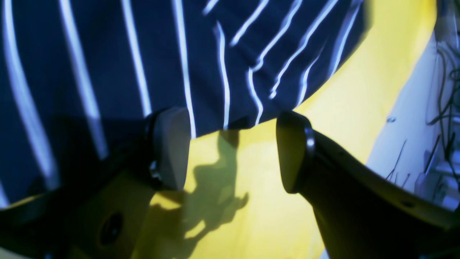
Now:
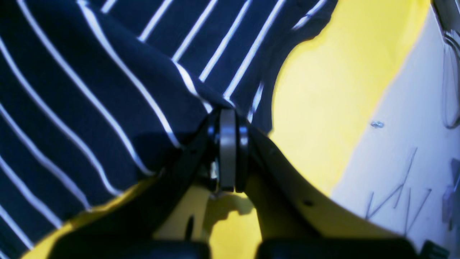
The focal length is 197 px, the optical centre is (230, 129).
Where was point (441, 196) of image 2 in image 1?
[415, 181]
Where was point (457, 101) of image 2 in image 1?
[435, 101]
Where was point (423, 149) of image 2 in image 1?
[411, 141]
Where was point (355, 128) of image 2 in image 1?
[379, 122]
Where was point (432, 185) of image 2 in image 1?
[411, 171]
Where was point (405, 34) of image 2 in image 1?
[419, 41]
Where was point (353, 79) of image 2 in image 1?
[385, 78]
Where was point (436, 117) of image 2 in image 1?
[423, 114]
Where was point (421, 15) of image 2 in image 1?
[430, 25]
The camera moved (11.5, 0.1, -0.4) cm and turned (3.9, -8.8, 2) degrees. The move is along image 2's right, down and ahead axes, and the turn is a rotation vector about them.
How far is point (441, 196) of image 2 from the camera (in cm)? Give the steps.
Same point in image 1: (415, 181)
Lens distortion: too large to triangulate
Depth ≈ 49.9 cm
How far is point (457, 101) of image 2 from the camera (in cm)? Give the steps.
Same point in image 1: (435, 101)
Lens distortion: too large to triangulate
Depth ≈ 47.1 cm
